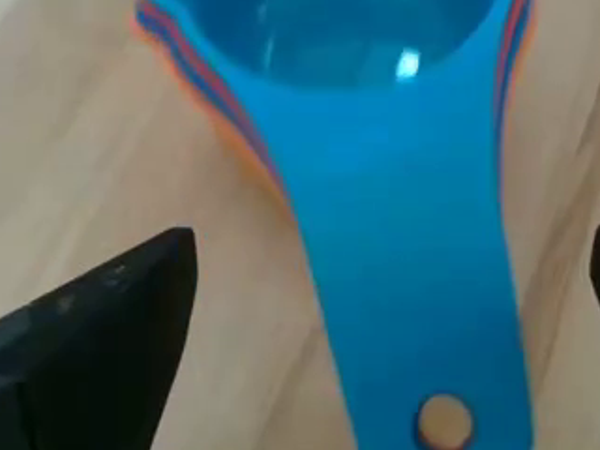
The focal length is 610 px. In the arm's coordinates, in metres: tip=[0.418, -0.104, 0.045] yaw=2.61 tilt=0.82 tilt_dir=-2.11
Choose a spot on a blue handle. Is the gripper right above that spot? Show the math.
Blue handle: pixel (413, 319)
Where the gripper would land: (389, 262)
Error right in the picture ≈ 0.004 m
Error up in the picture ≈ -0.009 m
Picture right, in the arm's axes = (cos(yaw), sin(yaw)) = (cos(2.61), sin(2.61)) = (-0.862, 0.507)
Picture up, in the arm's axes = (-sin(yaw), cos(yaw)) = (-0.507, -0.862)
Move = error right · picture right + error up · picture up = 0.004 · (-0.862, 0.507) + (-0.009) · (-0.507, -0.862) = (0.001, 0.010) m
Target = tip + move = (0.418, -0.104) + (0.001, 0.010) = (0.419, -0.094) m
Length of the move = √(0.001² + 0.010²) = 0.010 m
Lined up (within 0.02 m)? 0.010 < 0.02, so yes
